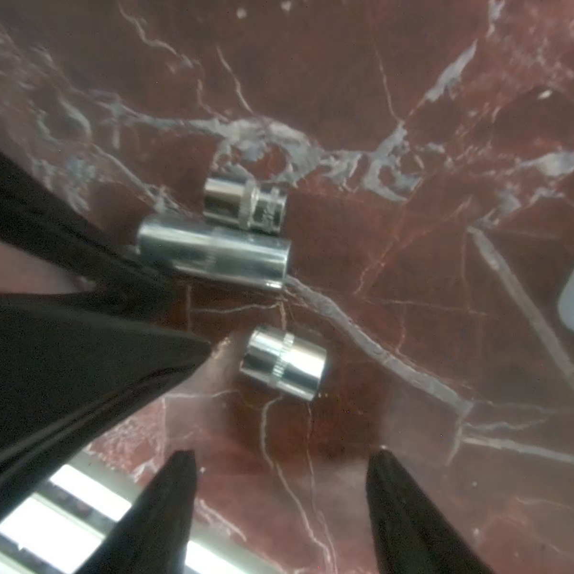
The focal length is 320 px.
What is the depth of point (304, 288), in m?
0.116
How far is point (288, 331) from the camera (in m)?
0.117
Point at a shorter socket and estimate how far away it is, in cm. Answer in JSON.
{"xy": [285, 361], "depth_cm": 10.2}
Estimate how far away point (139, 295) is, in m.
0.102
